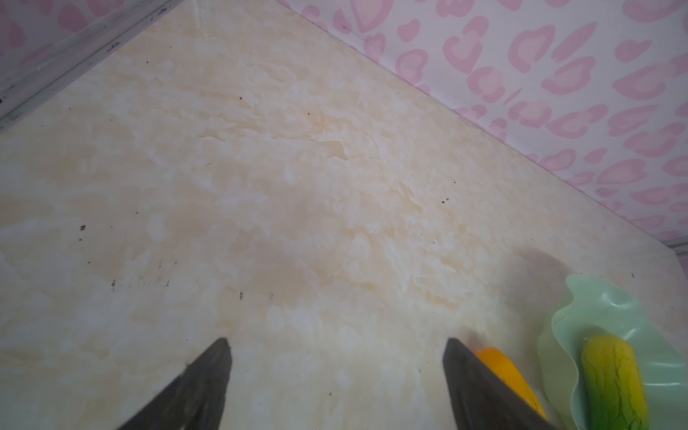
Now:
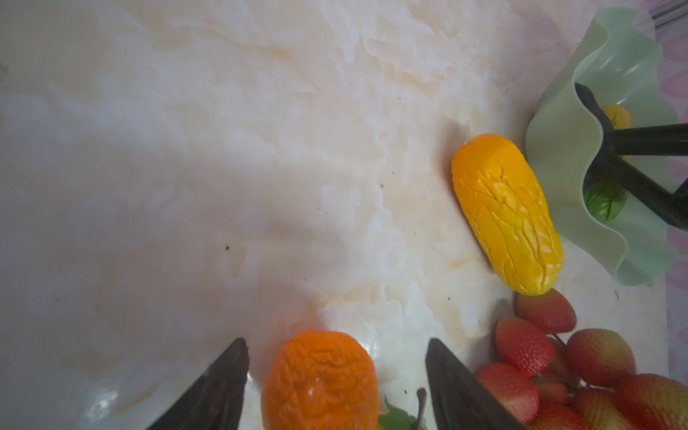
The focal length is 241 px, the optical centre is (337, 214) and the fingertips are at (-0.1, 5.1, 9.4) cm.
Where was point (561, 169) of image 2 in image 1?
[558, 386]
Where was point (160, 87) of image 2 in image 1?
[318, 303]
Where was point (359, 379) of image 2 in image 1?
out of view
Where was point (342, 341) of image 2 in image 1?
out of view
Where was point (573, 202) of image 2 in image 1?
[568, 416]
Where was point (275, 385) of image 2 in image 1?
out of view
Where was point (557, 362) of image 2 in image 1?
out of view
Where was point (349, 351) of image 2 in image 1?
out of view
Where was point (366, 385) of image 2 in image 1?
out of view
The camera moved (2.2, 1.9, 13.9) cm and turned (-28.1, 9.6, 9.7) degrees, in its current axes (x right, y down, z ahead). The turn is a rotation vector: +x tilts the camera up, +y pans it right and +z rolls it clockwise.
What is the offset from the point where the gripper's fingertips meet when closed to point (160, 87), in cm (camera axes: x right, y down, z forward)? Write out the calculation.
Same point in image 1: (318, 303)
Lens distortion: small
Without the rotation = (318, 303) rotated by (28.1, -9.6, -9.7) degrees = (283, 187)
Shift in x = 283 − 160 = 123 px
Pixels from centre = 283 − 337 = -54 px
Depth = (focal length × move right − pixels from centre × move ahead) / shift = (241 × 2.2 − (-54) × 13.9) / 123 = (530.2 − (-750.6)) / 123 = 1280.8 / 123 = 10.4 cm
Right of the camera ≈ -7.6 cm
Down from the camera ≈ -5.1 cm
Offset = (right, down, depth) − fingertips = (-7.6, -5.1, 10.4) − (-0.1, 5.1, 9.4) = (-7.5, -10.2, 1.0) cm
Would the fingertips close on that exact spot? no
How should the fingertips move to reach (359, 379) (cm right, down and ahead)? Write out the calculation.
Same point in image 1: out of view, so can't triangulate
Estimated depth ≈ 10.0 cm
Right of the camera ≈ 0.9 cm
Down from the camera ≈ 6.4 cm
Offset = (right, down, depth) − fingertips = (0.9, 6.4, 10.0) − (-0.1, 5.1, 9.4) = (1.0, 1.3, 0.6) cm
Would the fingertips close on that exact spot? maybe
